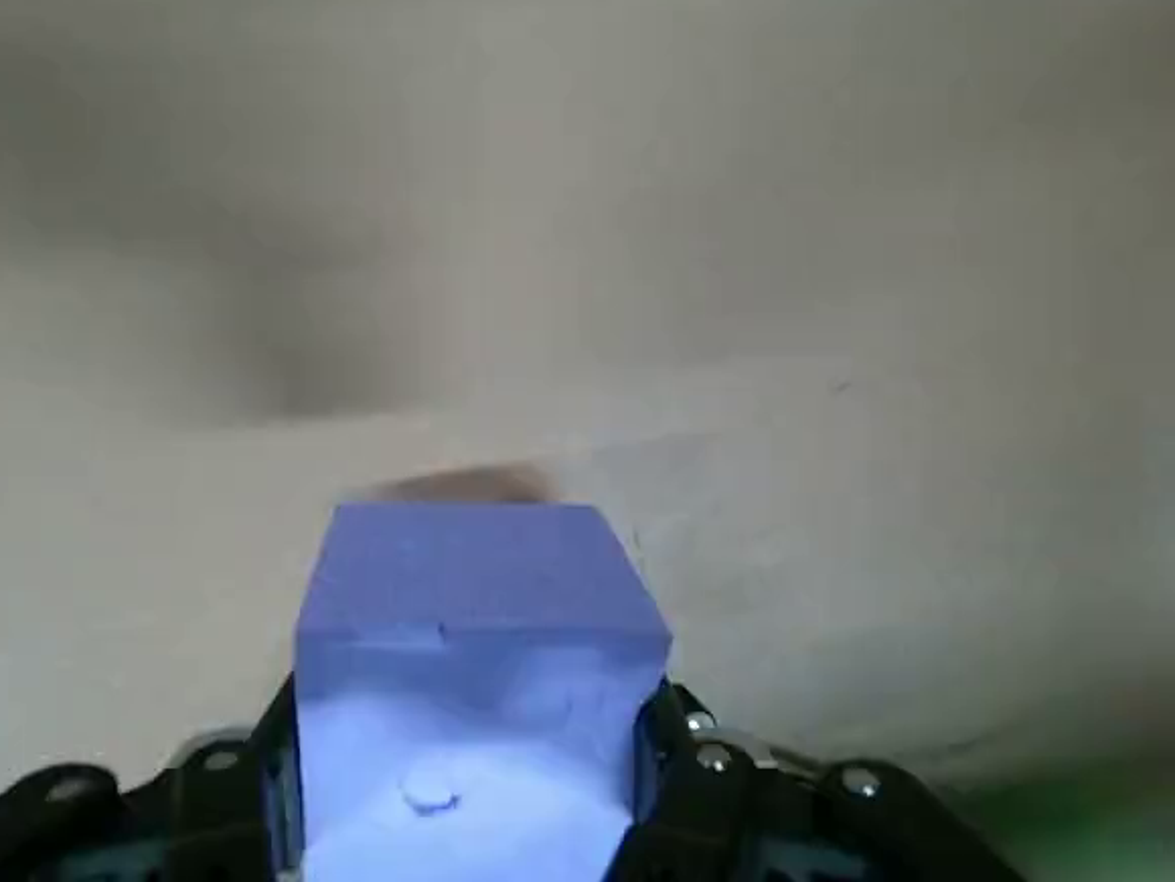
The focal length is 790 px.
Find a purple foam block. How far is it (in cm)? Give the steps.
Position in the image: (483, 643)
Endpoints: (296, 692), (651, 692)
Size in the image = 651 - 296 = 355 px
Actual size ~ 5.7 cm
Distance from the camera = focal length * actual size / size in the image = 790 * 5.7 / 355 = 12.7 cm
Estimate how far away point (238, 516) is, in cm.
28.2
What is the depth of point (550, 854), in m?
0.132
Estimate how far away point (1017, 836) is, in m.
0.381
